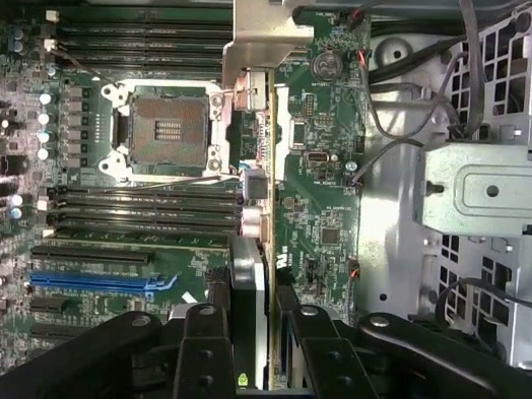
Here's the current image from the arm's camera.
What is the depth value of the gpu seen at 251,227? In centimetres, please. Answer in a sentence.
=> The distance between the lens and the gpu seen at 251,227 is 15.5 cm.
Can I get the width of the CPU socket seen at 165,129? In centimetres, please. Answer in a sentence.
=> The CPU socket seen at 165,129 is approximately 8.5 cm in width.
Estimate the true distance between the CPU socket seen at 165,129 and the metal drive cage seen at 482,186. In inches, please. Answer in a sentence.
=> The CPU socket seen at 165,129 and the metal drive cage seen at 482,186 are 8.0 in apart.
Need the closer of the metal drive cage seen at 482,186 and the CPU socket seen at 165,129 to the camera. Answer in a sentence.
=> Between the metal drive cage seen at 482,186 and the CPU socket seen at 165,129, the one that comes first in depth is the metal drive cage.
